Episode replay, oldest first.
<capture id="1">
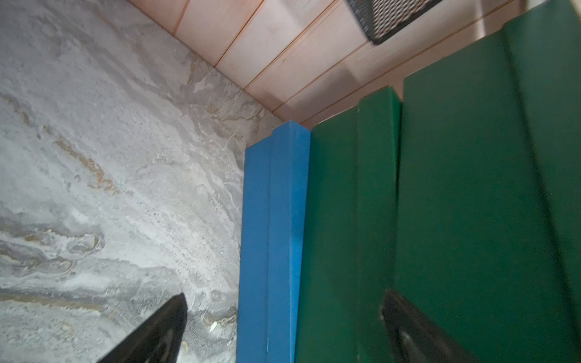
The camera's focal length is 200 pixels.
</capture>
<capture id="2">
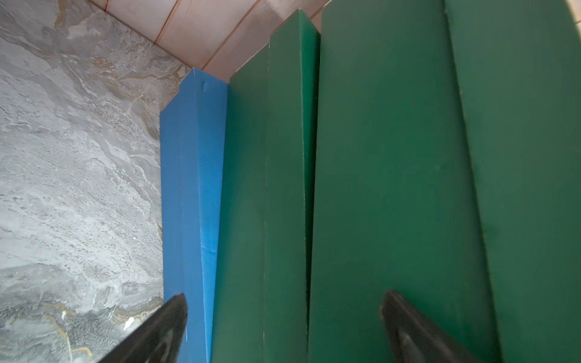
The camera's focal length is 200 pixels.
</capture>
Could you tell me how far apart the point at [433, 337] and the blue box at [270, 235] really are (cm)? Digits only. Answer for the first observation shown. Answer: 22.3
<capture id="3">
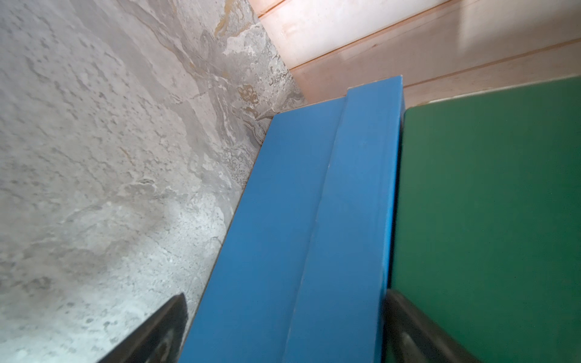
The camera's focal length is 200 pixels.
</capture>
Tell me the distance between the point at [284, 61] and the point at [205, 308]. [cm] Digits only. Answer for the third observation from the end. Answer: 37.8
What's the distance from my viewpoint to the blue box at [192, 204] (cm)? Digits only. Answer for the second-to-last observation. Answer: 22.2
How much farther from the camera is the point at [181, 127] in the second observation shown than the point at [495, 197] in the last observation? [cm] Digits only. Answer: 15.9
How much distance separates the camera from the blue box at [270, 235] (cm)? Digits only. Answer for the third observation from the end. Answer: 27.9
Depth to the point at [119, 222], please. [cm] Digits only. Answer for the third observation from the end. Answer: 23.4
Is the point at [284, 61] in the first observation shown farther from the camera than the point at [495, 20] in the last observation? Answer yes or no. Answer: Yes.
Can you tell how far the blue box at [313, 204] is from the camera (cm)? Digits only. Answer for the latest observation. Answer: 13.5
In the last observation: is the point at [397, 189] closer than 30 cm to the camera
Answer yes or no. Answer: Yes.
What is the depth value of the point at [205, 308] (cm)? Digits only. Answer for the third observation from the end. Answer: 28.4
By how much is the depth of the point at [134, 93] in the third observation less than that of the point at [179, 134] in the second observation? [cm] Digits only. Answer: 13.6
